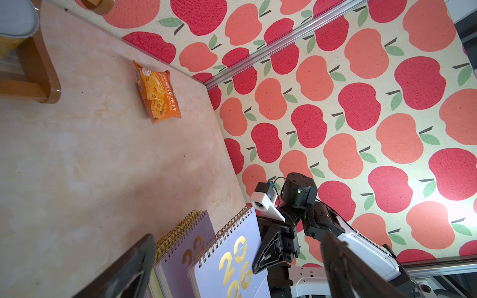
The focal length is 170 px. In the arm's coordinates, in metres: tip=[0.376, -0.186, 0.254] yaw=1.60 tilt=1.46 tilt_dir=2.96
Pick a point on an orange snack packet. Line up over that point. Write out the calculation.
Orange snack packet: pixel (159, 100)
Going straight down, the gripper lands at: (26, 291)
Gap right in the picture ≈ -0.015 m (as if seen from straight overhead; perspective puts the point's pixel right of the landing spot)
Gap up in the picture ≈ 0.331 m
Picture right, in the arm's axes = (cos(yaw), sin(yaw)) = (cos(1.60), sin(1.60)) = (-0.029, 1.000)
Picture up, in the arm's axes = (-sin(yaw), cos(yaw)) = (-1.000, -0.029)
Move = gap right * picture right + gap up * picture up = -0.015 * (-0.029, 1.000) + 0.331 * (-1.000, -0.029) = (-0.331, -0.025) m
New position = tip + move = (0.376, -0.186) + (-0.331, -0.025) = (0.045, -0.211) m
Length of the move = sqrt((-0.331)^2 + (-0.025)^2) = 0.332 m
Lined up before moving (within 0.02 m)? 0.332 >= 0.02, so no
